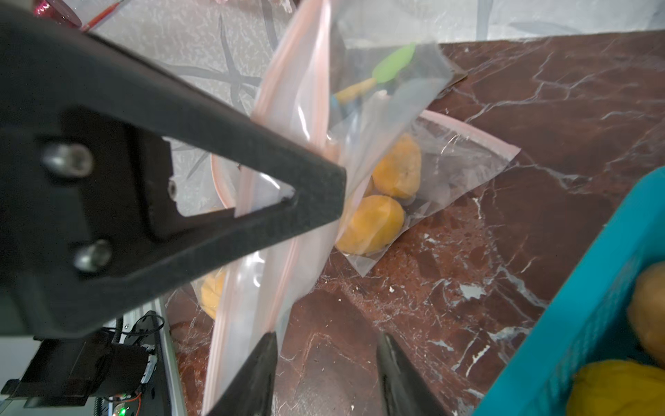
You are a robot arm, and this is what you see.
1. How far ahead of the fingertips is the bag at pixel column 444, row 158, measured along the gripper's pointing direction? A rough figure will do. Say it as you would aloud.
twenty-five centimetres
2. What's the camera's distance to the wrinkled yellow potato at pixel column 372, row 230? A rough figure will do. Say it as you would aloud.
twenty-six centimetres
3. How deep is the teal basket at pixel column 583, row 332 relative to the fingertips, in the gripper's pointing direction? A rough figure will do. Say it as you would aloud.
two centimetres
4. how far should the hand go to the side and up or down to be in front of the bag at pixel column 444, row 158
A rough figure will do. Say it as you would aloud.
right by sixteen centimetres, up by zero centimetres
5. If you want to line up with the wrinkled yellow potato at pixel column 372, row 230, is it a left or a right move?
right
